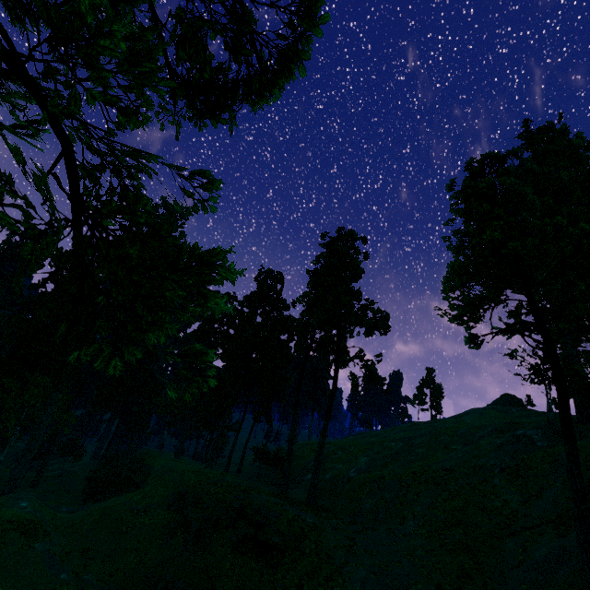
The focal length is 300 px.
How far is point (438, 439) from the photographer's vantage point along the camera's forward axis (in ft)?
137

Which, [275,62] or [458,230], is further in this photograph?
[458,230]

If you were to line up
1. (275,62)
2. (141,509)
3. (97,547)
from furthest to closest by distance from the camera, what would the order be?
1. (141,509)
2. (97,547)
3. (275,62)

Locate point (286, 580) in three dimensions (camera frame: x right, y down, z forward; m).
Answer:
(-0.60, 19.69, 20.36)

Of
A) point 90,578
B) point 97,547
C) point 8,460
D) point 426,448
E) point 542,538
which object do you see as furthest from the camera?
point 8,460

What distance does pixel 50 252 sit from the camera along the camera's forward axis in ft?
6.77

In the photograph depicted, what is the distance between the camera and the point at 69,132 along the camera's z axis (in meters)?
3.74

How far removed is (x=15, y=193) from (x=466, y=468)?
128ft

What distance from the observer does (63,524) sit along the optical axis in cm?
2923

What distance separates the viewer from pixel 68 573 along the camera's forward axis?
22312mm

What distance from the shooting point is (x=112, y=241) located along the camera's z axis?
11.0ft

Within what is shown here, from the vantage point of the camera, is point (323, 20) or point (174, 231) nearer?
point (323, 20)

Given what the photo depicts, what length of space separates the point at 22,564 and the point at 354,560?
79.5 feet

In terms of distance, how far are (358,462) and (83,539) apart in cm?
3178

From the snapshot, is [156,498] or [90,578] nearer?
[90,578]

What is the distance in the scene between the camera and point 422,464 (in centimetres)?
3559

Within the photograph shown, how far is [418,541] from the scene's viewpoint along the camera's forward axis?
21.8m

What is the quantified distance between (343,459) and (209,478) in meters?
20.0

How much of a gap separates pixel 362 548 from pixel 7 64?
1213 inches

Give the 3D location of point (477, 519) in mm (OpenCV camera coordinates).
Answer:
(14147, 17442, 22922)

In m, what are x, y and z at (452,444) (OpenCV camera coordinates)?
(20.96, 19.98, 39.34)

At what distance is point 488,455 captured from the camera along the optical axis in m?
31.7

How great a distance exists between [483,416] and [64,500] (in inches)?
2764
